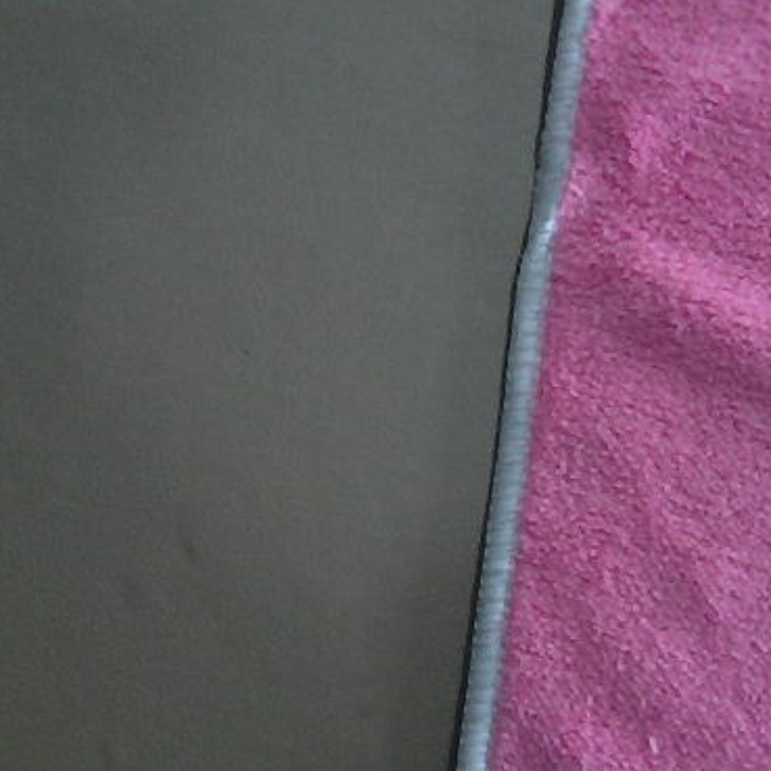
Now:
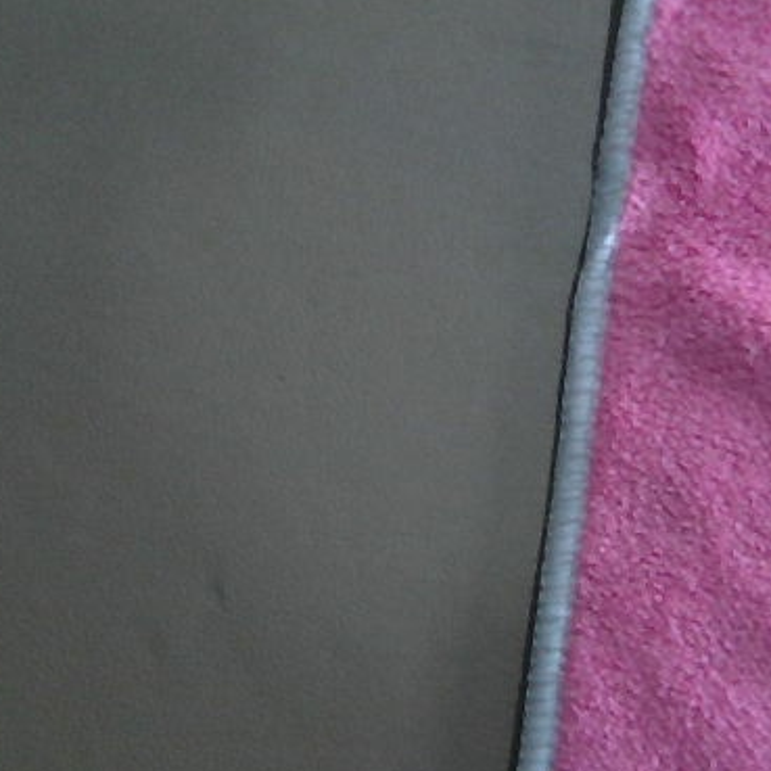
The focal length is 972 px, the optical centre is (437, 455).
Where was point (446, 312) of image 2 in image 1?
[398, 291]
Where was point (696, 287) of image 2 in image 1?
[629, 268]
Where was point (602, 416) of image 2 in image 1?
[543, 387]
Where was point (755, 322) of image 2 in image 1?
[682, 300]
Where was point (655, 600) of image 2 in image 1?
[590, 555]
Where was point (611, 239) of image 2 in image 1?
[551, 224]
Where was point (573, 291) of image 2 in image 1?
[517, 272]
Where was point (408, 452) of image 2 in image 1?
[364, 420]
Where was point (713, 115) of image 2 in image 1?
[646, 110]
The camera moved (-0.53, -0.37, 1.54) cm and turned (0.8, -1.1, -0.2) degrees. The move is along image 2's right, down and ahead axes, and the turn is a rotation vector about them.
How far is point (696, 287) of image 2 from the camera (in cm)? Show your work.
Match in image 1: (629, 268)
Lens distortion: small
Without the rotation = (629, 268) rotated by (-0.8, 1.1, 0.2) degrees = (649, 282)
Disparity in x = 649 - 696 = -47 px
Pixels from centre = 649 - 437 = 212 px
Depth = (focal length × move right - pixels from centre × move ahead) / disparity = (972 × (-0.53) - 212 × 1.54) / (-47) = (-515.16 - 326.48) / (-47) = -841.64 / (-47) = 17.9 cm
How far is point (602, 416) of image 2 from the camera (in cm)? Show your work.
Match in image 1: (543, 387)
Lens distortion: small
Without the rotation = (543, 387) rotated by (-0.8, 1.1, 0.2) degrees = (562, 401)
Disparity in x = 562 - 602 = -40 px
Pixels from centre = 562 - 437 = 125 px
Depth = (focal length × move right - pixels from centre × move ahead) / disparity = (972 × (-0.53) - 125 × 1.54) / (-40) = (-515.16 - 192.5) / (-40) = -707.66 / (-40) = 17.7 cm
